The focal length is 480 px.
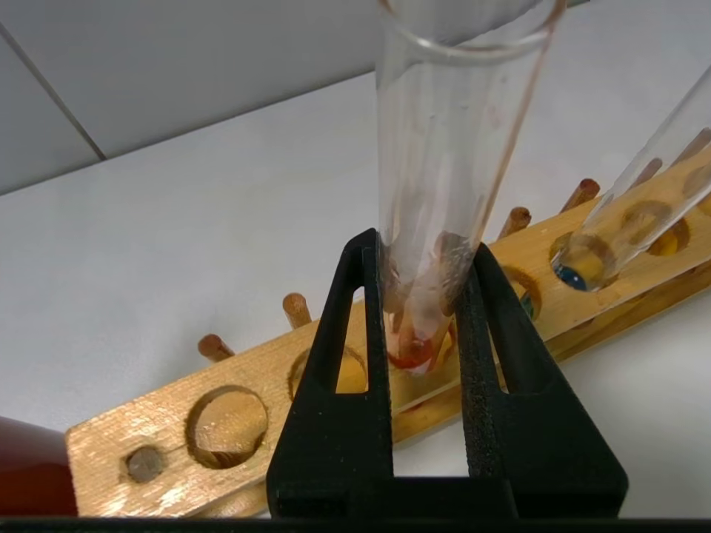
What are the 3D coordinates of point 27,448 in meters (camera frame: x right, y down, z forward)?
(-0.097, 0.054, 0.144)

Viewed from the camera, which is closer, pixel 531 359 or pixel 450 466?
pixel 531 359

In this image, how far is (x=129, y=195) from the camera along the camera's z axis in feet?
0.953

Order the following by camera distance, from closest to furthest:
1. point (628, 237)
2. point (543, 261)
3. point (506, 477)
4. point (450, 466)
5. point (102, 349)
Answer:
1. point (506, 477)
2. point (628, 237)
3. point (543, 261)
4. point (450, 466)
5. point (102, 349)

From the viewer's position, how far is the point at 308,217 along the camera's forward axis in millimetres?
275

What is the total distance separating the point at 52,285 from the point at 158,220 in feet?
0.214

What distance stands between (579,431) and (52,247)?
0.963ft

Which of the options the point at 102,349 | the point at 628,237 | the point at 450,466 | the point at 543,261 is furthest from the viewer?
the point at 102,349

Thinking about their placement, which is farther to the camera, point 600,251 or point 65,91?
point 65,91

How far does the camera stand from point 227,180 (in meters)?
0.290

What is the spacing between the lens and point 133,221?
0.282m

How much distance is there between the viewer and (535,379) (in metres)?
0.084

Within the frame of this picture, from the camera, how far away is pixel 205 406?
141 mm

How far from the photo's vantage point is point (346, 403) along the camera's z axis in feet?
0.265

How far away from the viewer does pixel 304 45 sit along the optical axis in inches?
11.21

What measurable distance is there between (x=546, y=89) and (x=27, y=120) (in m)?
0.310

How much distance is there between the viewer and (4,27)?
0.220m

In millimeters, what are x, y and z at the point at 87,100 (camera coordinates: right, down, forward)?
(-146, -91, 264)

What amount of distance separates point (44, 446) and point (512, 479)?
0.152 meters

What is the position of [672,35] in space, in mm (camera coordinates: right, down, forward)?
(227, -165, 328)

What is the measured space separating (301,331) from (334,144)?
7.13 inches

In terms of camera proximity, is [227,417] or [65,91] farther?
[65,91]
